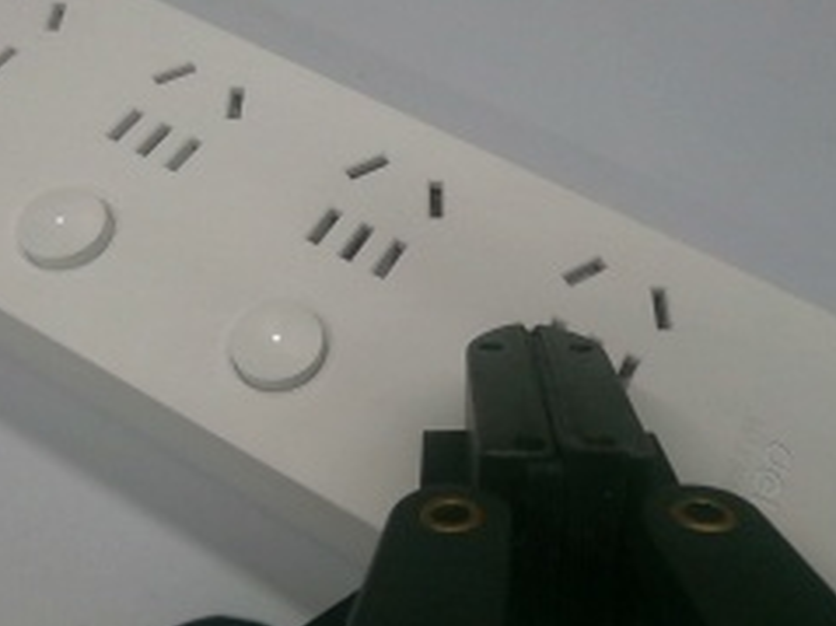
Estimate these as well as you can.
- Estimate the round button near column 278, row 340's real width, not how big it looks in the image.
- 0.6 in
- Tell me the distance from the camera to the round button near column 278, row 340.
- 4.5 in
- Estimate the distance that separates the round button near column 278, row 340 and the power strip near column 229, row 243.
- 0.8 in
